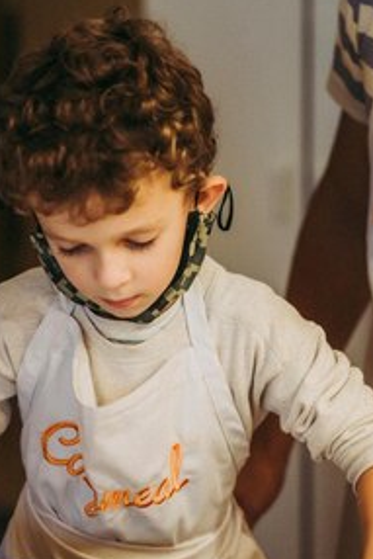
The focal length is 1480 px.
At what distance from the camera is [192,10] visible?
2179mm

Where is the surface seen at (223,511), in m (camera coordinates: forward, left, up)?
(1.36, -0.03, -0.21)

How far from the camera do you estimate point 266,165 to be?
223 cm

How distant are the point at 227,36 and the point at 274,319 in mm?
969

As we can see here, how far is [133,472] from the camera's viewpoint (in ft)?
4.20

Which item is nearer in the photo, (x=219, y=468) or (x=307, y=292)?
(x=219, y=468)

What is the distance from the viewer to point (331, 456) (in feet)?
4.19

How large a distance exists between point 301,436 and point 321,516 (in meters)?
0.94

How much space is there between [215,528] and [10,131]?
0.41 metres

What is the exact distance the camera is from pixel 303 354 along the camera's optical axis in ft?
4.24

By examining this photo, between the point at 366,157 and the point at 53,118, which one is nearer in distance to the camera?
the point at 53,118

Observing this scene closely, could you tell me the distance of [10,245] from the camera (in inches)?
181

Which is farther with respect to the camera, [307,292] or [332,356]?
[307,292]

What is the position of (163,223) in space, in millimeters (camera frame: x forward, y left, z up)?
(1196, 19, 45)

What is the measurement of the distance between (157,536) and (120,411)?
0.13 m

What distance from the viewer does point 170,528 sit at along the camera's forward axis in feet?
4.30

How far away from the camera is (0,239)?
4571 mm

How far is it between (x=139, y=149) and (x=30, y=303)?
225 mm

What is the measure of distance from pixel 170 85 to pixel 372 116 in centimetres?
29

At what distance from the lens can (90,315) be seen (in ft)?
4.25

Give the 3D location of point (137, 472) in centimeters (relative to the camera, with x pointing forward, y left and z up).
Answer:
(128, 4, -17)
